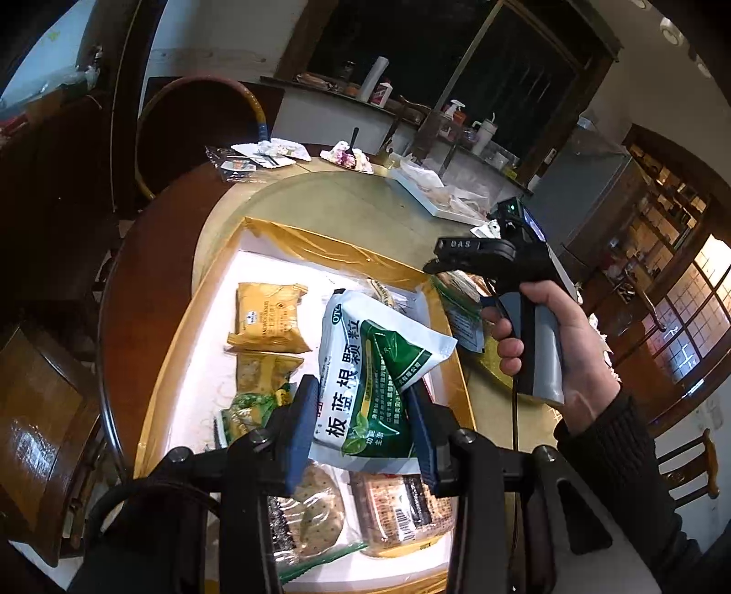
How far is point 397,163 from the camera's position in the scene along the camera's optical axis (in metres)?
0.72

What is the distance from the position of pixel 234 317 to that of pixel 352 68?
1539mm

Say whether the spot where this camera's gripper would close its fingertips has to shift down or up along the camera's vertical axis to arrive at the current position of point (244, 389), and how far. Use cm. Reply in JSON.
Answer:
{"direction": "down", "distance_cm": 2.2}

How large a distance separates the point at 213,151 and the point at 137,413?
53.7cm

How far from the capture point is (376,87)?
117.0 centimetres

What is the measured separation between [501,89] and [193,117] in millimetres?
1806

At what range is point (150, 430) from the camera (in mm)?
111

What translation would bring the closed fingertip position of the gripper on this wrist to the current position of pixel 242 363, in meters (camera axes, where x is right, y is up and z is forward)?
(-0.088, -0.006, 0.063)

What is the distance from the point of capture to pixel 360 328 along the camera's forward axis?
117mm

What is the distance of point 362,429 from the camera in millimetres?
104

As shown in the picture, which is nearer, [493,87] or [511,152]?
[493,87]

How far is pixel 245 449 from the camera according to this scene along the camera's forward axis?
0.07 metres

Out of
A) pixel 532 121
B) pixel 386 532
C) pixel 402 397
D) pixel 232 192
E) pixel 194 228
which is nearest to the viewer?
pixel 402 397

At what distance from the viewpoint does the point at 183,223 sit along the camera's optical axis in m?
0.32

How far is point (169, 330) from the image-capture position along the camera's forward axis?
22.4 cm

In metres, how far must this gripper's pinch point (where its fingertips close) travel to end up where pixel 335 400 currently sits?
0.03

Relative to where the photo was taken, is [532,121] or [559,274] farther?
[532,121]

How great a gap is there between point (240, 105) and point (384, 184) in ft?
3.41

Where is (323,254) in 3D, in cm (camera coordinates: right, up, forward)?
(-4.2, 5.9, 30.3)

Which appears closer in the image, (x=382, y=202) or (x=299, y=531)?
(x=299, y=531)

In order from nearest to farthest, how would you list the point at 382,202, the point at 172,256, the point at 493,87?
the point at 172,256, the point at 382,202, the point at 493,87

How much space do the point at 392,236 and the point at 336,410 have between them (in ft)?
1.46

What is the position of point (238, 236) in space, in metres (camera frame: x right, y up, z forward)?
(-0.125, 0.074, 0.261)

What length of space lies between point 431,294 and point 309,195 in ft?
1.06

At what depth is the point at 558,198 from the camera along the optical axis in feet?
4.78

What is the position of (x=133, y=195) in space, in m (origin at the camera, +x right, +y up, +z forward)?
(-1.307, 0.651, 1.115)

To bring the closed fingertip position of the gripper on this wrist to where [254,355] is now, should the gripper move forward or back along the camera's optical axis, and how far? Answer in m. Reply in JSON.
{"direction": "forward", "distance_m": 0.069}
